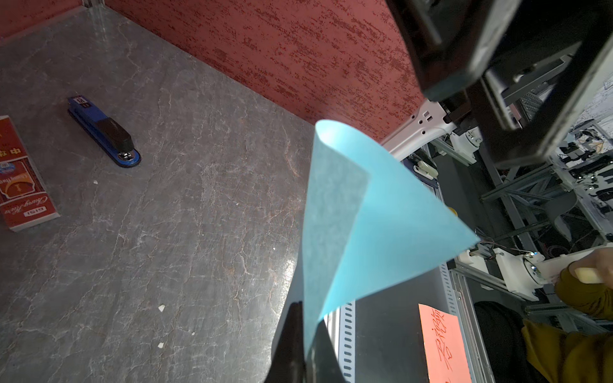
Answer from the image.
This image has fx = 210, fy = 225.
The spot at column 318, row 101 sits 73.1 cm from the camera.
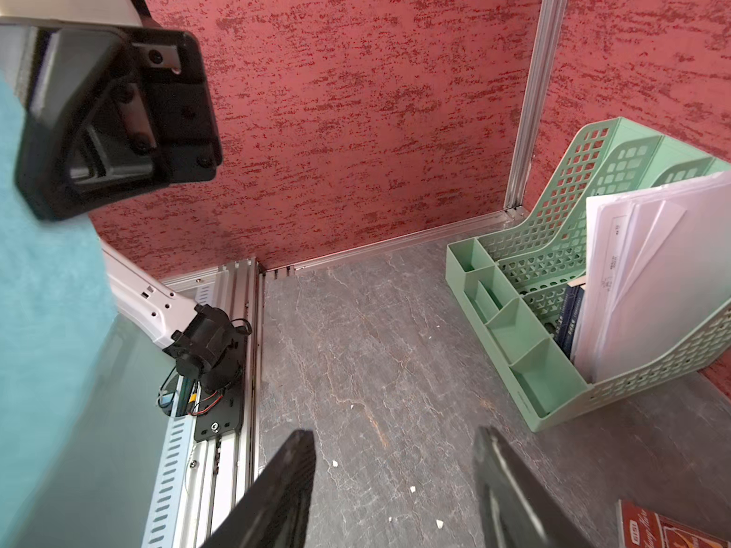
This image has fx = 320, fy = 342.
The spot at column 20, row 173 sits 10.4 cm from the camera.
